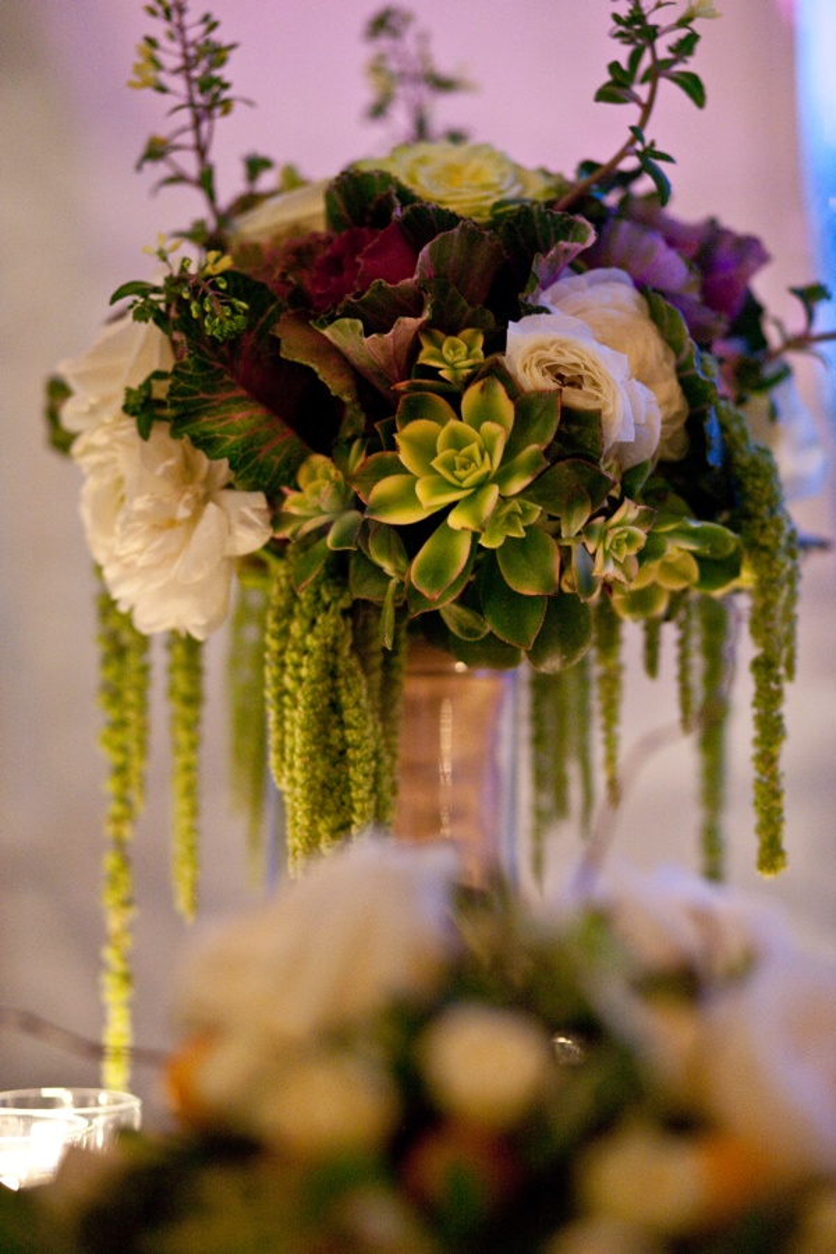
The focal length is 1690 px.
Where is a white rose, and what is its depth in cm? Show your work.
Location: (328, 945)
Edge pixels: (183, 1017), (456, 870)
Size in pixels = √((456 − 183)² + (1017 − 870)²) = 310 px
Physical size ≈ 10.4 cm
Distance = focal length × physical size ÷ size in pixels = 1690 × 10.4 ÷ 310 = 56.7 cm
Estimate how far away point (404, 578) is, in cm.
81.4
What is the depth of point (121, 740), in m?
0.984
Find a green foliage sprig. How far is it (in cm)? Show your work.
Location: (119, 819)
Edge pixels: (110, 598), (114, 1087)
Size in pixels = √((114 − 110)² + (1087 − 598)²) = 489 px
Physical size ≈ 28.8 cm
Distance = focal length × physical size ÷ size in pixels = 1690 × 28.8 ÷ 489 = 99.5 cm
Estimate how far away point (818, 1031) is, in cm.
55.8
